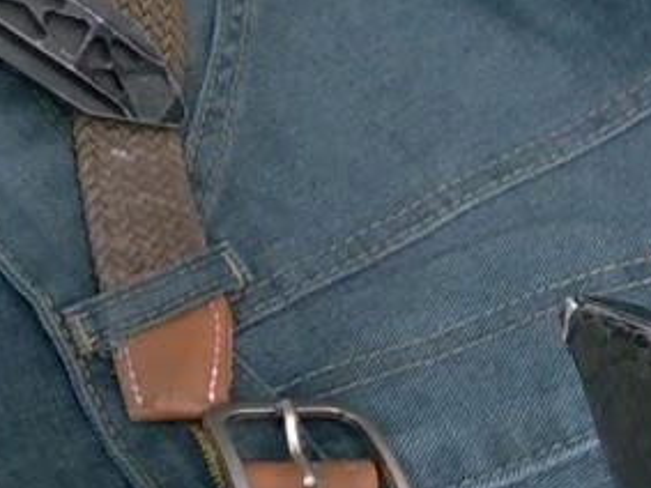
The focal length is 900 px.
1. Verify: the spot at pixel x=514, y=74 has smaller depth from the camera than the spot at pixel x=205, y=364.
No.
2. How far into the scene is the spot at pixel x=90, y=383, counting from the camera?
0.218 m.
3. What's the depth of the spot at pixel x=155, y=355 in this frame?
0.217 m.
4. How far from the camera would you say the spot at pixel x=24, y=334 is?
0.225 m.
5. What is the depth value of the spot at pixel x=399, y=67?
0.290 m.
